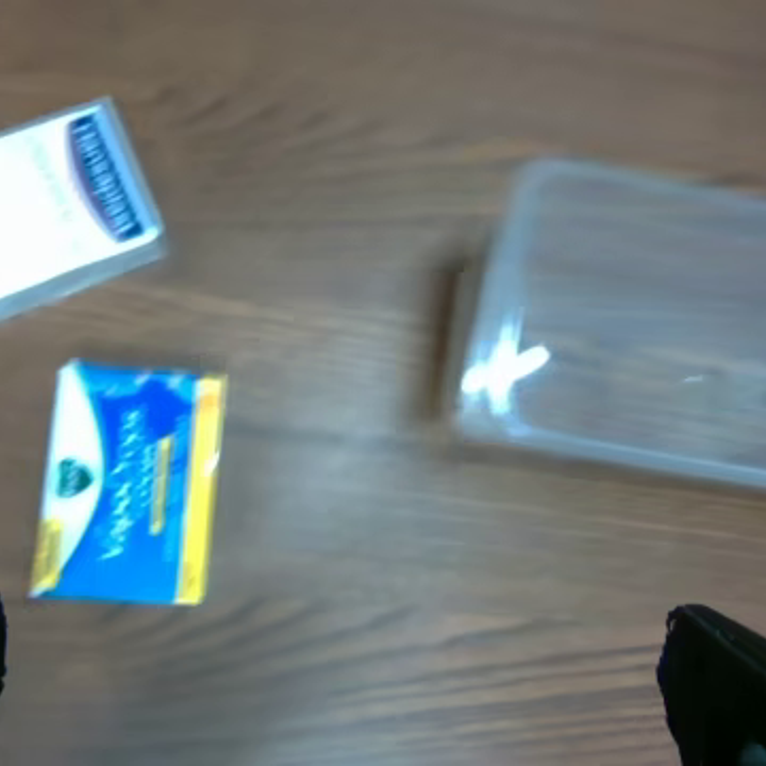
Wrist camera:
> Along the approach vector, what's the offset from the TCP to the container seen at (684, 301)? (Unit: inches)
13.0
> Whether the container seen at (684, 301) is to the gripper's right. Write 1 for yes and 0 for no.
1
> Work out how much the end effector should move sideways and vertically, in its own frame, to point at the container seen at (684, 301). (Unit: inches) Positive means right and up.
8.5, -2.6
